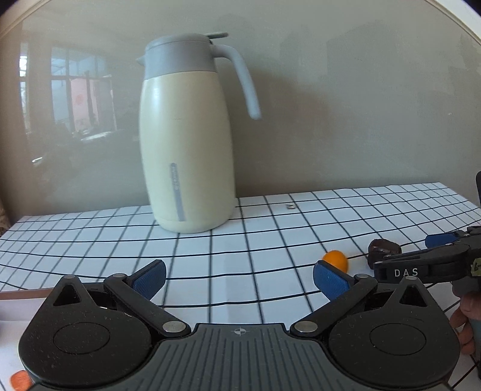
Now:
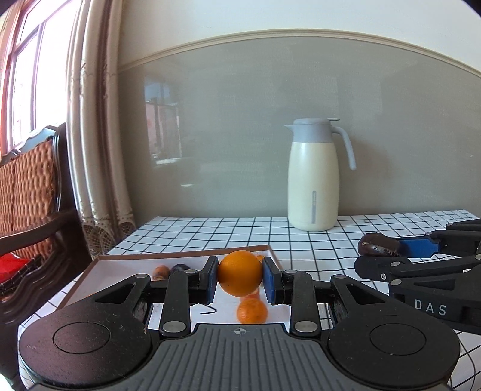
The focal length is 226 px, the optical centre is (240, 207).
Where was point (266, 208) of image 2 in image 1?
[134, 192]
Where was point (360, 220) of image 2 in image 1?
[281, 203]
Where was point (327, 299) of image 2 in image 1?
on the gripper
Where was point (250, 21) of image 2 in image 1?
out of view
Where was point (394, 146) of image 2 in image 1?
[338, 86]
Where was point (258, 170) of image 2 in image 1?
[116, 137]
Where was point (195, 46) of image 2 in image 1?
out of view
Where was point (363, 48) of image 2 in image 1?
out of view
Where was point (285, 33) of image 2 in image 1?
out of view
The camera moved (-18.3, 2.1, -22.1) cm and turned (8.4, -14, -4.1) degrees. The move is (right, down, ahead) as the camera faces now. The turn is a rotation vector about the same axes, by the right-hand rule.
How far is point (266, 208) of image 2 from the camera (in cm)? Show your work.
In image 1: (134, 192)
Lens distortion: too large to triangulate
Estimated depth ≈ 67.7 cm
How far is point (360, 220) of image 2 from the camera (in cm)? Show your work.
In image 1: (281, 203)
Lens distortion: too large to triangulate
Estimated depth ≈ 57.5 cm
